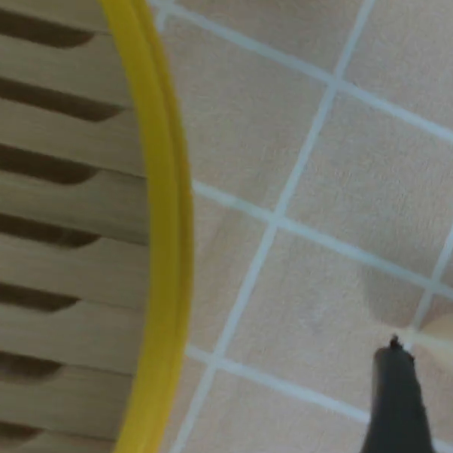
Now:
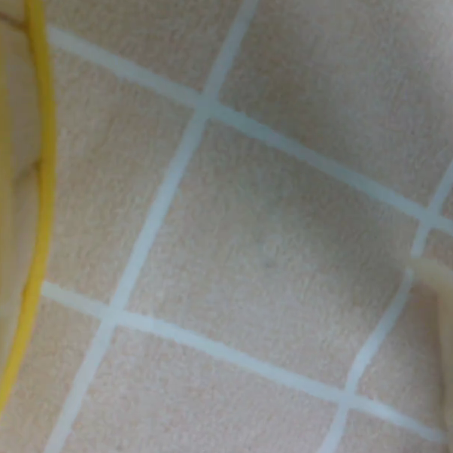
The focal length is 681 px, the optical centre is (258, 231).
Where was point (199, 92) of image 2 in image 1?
[272, 211]
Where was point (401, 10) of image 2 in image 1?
[400, 149]
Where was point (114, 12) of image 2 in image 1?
[213, 162]
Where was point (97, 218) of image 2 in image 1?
[204, 295]
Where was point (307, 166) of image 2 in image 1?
[343, 255]
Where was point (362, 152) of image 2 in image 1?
[380, 243]
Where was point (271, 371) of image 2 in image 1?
[325, 400]
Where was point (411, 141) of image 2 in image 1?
[413, 234]
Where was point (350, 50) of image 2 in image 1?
[367, 176]
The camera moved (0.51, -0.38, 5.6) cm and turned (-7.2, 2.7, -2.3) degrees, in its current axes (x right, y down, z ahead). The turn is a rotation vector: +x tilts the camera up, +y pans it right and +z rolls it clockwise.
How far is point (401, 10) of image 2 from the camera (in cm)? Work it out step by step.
In image 1: (400, 149)
Lens distortion: small
Without the rotation = (400, 149) rotated by (7.2, -2.7, 2.3) degrees = (375, 67)
Parallax in y = 67 − 10 = 57 px
Pixels from centre = 67 − 231 = -164 px
Depth = (focal length × move down − pixels from centre × move ahead) / parallax = (681 × (-0.38) − (-164) × 5.6) / 57 = (-258.78 − (-918.4)) / 57 = 659.62 / 57 = 11.6 cm
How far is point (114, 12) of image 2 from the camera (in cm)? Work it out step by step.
In image 1: (213, 162)
Lens distortion: small
Without the rotation = (213, 162) rotated by (7.2, -2.7, 2.3) degrees = (184, 71)
Parallax in x = 184 − 114 = 70 px
Pixels from centre = 184 − 258 = -74 px
Depth = (focal length × move right − pixels from centre × move ahead) / parallax = (681 × 0.51 − (-74) × 5.6) / 70 = (347.31 − (-414.4)) / 70 = 761.71 / 70 = 10.9 cm
